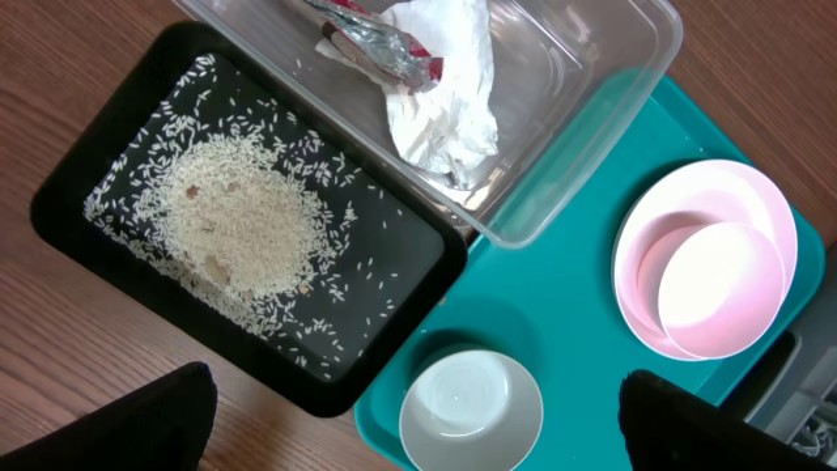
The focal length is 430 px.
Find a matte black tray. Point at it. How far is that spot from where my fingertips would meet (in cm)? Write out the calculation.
Where the fingertips would meet: pixel (416, 387), depth: about 9.5 cm
Matte black tray: pixel (323, 397), depth: about 37.1 cm
Ahead = object depth - fingertip depth = 37.1 - 9.5 = 27.6 cm
Right of the fingertips: about -8.4 cm
Down from the fingertips: about 10.6 cm
Total distance = sqrt(ahead^2 + right^2 + down^2) = sqrt(27.6^2 + (-8.4)^2 + 10.6^2) = 30.7 cm
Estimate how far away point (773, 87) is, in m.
0.39
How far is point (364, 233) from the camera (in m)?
0.36
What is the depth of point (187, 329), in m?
0.34
